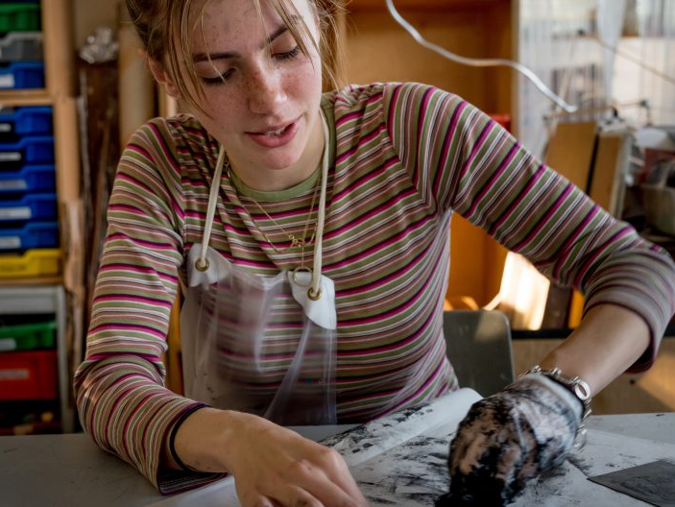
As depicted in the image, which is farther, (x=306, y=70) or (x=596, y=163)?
(x=596, y=163)

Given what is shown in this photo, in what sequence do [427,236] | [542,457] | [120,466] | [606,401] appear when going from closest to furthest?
[542,457] < [120,466] < [427,236] < [606,401]

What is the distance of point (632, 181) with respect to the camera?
2244 millimetres

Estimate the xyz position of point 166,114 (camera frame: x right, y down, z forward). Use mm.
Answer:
(-463, -375, 2350)

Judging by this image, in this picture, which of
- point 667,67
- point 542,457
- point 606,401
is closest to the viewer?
point 542,457

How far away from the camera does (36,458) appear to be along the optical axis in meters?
0.96

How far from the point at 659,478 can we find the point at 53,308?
2.19 metres

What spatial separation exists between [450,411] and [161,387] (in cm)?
34

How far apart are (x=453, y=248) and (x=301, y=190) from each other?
1571 mm

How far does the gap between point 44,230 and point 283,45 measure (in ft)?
6.38

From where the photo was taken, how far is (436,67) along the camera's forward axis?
267cm

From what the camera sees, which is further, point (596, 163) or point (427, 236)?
point (596, 163)

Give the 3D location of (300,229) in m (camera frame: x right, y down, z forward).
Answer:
(-0.05, -0.03, 1.14)

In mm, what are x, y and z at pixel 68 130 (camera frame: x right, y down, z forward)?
(-852, -391, 2751)

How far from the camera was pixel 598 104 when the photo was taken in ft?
8.58

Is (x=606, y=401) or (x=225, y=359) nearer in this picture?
(x=225, y=359)

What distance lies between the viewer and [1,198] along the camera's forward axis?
2.72 m

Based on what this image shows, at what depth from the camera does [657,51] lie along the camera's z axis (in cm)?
260

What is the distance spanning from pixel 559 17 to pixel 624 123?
0.47 m

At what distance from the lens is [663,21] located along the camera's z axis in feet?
8.49

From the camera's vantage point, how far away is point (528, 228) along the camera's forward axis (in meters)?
1.07

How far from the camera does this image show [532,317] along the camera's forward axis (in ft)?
7.07

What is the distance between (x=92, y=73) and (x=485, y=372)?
6.75ft
